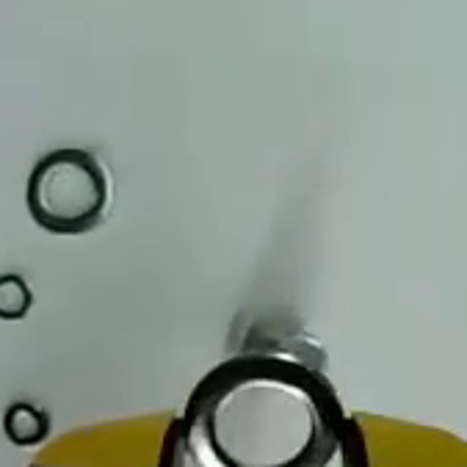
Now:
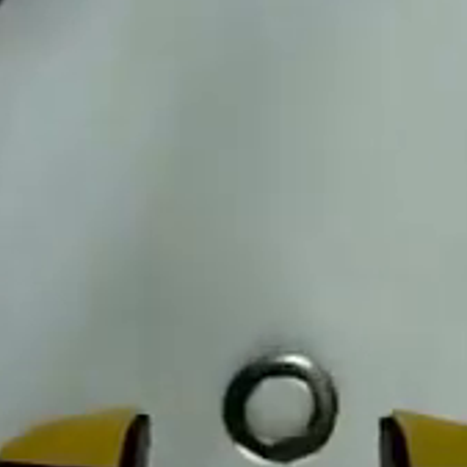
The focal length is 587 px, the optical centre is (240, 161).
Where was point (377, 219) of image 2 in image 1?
[129, 42]
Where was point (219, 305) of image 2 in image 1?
[20, 119]
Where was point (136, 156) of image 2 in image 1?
out of view
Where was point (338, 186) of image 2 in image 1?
[98, 24]
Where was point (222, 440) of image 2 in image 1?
[33, 220]
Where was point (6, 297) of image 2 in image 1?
out of view
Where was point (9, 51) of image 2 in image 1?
out of view
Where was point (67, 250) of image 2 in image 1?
out of view
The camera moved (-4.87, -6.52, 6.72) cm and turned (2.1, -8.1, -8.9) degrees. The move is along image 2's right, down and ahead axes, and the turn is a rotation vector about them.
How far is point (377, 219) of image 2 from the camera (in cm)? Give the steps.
Match in image 1: (129, 42)
Lens distortion: small
Corrected for the turn = (129, 42) rotated by (-2.1, 8.1, 8.9) degrees = (231, 57)
Shift in y = 57 − 219 = -162 px
Pixels from centre = 57 − 161 = -104 px
Depth = (focal length × move down − pixels from centre × move ahead) ÷ shift = (587 × (-6.52) − (-104) × 6.72) ÷ (-162) = (-3827.24 − (-698.88)) ÷ (-162) = -3128.36 ÷ (-162) = 19.3 cm
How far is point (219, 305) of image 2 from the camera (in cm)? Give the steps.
Match in image 1: (20, 119)
Lens distortion: too large to triangulate
Depth by eye ≈ 17.9 cm
